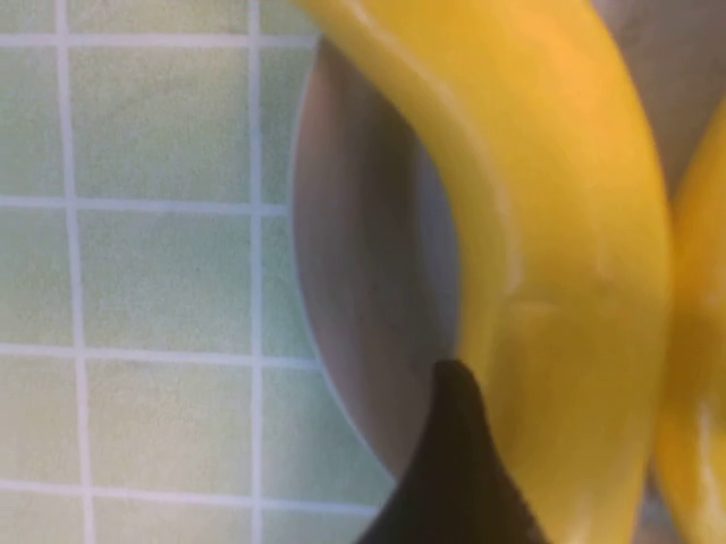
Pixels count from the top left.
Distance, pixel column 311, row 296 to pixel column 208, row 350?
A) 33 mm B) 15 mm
A) 33 mm
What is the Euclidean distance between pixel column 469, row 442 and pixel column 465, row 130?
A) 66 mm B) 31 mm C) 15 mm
A) 66 mm
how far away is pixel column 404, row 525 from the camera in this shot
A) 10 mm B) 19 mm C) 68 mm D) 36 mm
C) 68 mm
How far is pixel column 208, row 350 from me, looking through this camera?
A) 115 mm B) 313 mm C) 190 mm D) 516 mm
C) 190 mm
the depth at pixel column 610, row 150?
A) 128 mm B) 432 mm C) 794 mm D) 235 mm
A) 128 mm
